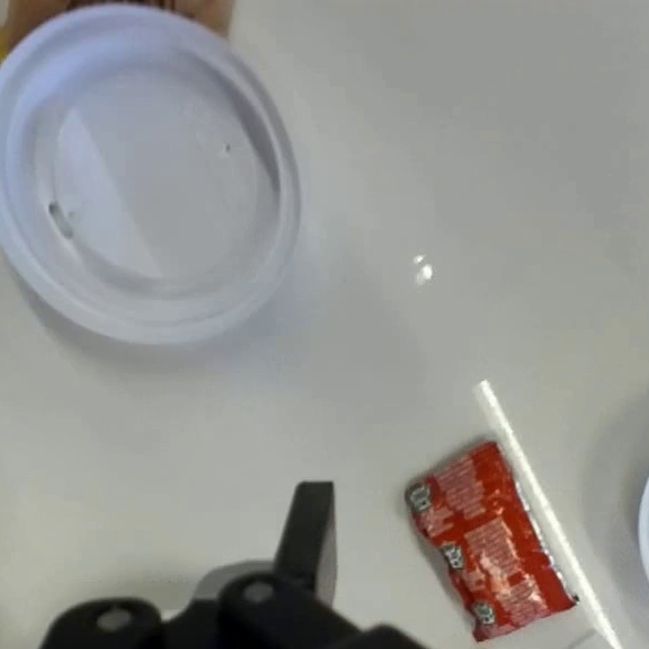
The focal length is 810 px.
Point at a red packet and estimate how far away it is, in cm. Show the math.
Position in the image: (470, 517)
Opposite edges: (445, 464), (526, 625)
Size in pixels = √((526 - 445)² + (625 - 464)²) = 180 px
Physical size ≈ 6.1 cm
Distance = focal length × physical size / size in pixels = 810 × 6.1 / 180 = 27.4 cm
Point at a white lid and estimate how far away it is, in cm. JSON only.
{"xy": [137, 169], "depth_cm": 24.3}
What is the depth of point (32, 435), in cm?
27.3
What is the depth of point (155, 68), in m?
0.232
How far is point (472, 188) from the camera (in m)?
0.245
